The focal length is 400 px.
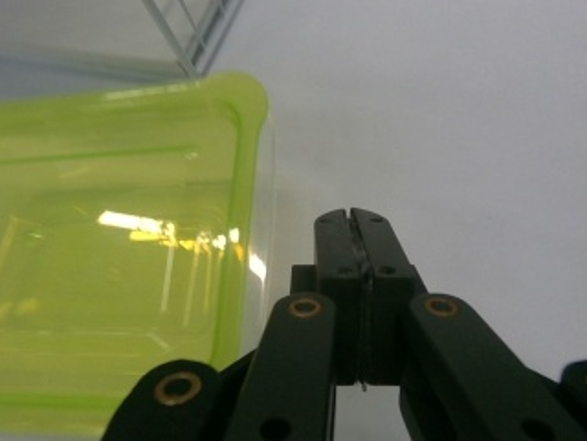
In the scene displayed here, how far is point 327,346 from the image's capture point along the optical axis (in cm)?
6.2

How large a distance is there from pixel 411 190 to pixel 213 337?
99 millimetres

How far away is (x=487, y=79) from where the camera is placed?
0.591 ft

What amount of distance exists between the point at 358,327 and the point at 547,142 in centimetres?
13.9

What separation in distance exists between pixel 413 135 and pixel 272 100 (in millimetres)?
72

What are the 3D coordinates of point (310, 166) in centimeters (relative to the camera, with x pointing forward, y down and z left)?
(18.2, -2.5, -0.8)

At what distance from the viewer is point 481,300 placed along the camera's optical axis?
14.6 cm

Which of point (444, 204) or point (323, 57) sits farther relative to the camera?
point (323, 57)

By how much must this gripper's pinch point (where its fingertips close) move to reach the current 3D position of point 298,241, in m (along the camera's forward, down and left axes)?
(0.059, 0.003, 0.013)

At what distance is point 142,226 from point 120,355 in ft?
0.173

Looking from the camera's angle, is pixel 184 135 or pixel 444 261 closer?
pixel 444 261

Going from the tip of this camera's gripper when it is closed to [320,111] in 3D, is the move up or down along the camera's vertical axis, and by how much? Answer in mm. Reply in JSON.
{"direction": "up", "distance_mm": 59}

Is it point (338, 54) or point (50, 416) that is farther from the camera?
point (338, 54)

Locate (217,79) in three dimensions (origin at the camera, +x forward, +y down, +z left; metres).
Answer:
(0.182, -0.063, 0.034)

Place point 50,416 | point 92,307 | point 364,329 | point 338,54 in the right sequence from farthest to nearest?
point 338,54 > point 92,307 > point 50,416 > point 364,329

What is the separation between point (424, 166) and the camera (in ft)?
0.559

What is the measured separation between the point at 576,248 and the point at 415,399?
0.387 feet

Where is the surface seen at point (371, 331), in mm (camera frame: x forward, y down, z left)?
(76, 21, -15)

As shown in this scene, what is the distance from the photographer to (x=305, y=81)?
0.656 ft

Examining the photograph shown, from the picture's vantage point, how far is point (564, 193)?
154mm

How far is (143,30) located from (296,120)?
99 millimetres

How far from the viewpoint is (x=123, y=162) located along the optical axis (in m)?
0.184

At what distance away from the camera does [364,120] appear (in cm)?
18.6

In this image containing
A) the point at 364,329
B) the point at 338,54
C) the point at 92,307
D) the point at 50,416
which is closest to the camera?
the point at 364,329

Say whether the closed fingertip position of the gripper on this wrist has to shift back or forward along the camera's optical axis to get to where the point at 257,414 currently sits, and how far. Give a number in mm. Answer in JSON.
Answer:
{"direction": "back", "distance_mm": 62}

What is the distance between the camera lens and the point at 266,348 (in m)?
0.062

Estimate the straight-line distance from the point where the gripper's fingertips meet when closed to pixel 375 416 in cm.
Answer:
7.0
